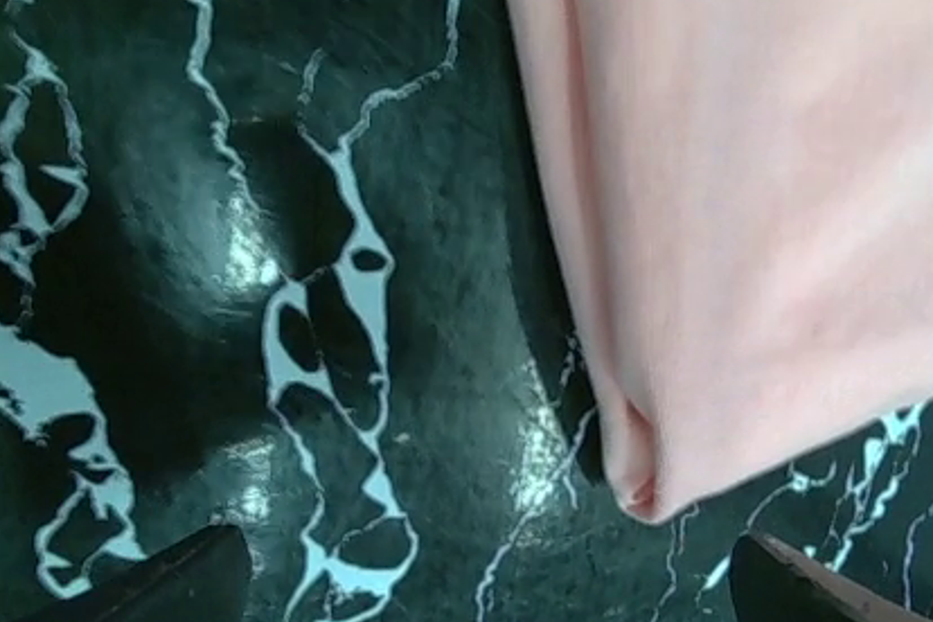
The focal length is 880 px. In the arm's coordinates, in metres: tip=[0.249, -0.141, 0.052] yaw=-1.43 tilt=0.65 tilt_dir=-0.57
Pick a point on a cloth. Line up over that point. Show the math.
Cloth: at (873, 147)
Where the gripper would land: (399, 464)
Error right in the image ≈ 0.095 m
Error up in the image ≈ 0.064 m
Image right, in the arm's axes = (cos(yaw), sin(yaw)) = (cos(-1.43), sin(-1.43)) = (0.140, -0.990)
Image up, in the arm's axes = (-sin(yaw), cos(yaw)) = (0.990, 0.140)
Move = error right * image right + error up * image up = 0.095 * (0.140, -0.990) + 0.064 * (0.990, 0.140) = (0.077, -0.085) m
New position = tip + move = (0.249, -0.141) + (0.077, -0.085) = (0.326, -0.226) m
Length of the move = sqrt(0.077^2 + (-0.085)^2) = 0.115 m
Lined up already (within 0.02 m)? 0.115 >= 0.02, so no
